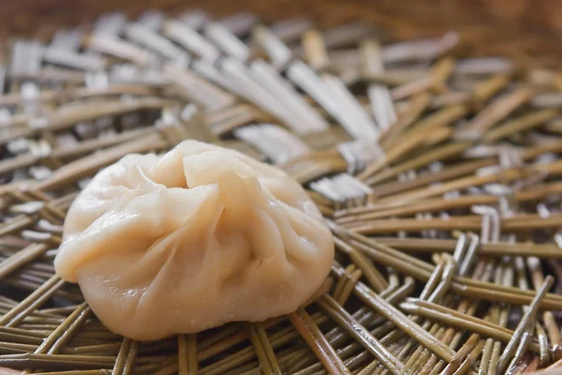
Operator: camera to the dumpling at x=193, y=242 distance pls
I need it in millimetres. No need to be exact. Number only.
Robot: 187
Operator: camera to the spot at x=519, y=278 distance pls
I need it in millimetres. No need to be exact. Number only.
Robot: 209
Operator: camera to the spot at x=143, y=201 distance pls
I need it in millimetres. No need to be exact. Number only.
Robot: 189
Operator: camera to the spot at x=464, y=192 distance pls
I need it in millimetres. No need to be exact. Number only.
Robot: 237
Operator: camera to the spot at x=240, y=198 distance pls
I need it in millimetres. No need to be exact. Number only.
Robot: 189
